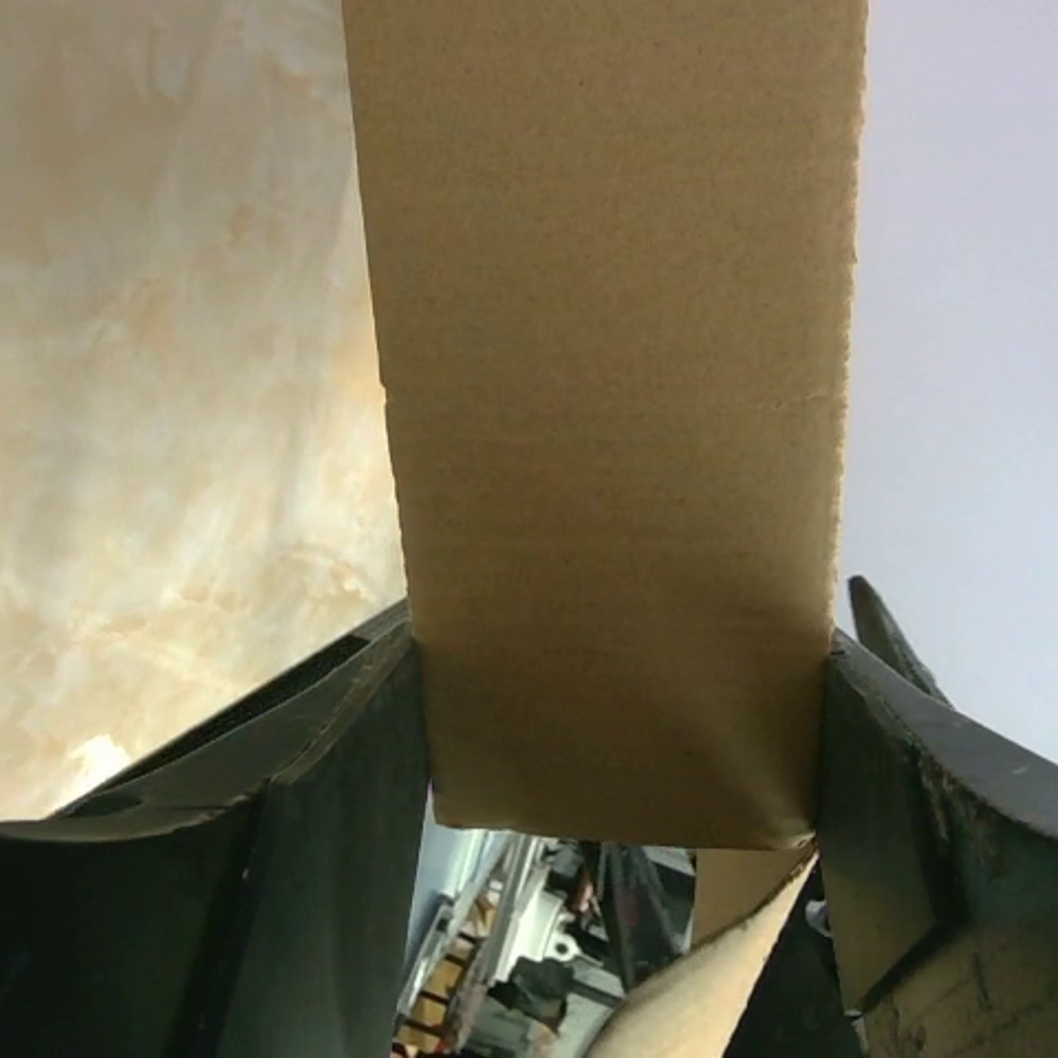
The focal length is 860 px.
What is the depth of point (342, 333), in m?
0.380
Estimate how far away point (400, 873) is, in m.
0.120
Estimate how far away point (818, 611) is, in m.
0.124
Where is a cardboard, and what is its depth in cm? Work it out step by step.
Position in the image: (607, 186)
Edges: (389, 424), (840, 424)
Apparent size = 840 - 389 = 451 px
Actual size ≈ 6.2 cm
Distance from the camera = focal length * actual size / apparent size = 860 * 6.2 / 451 = 11.8 cm
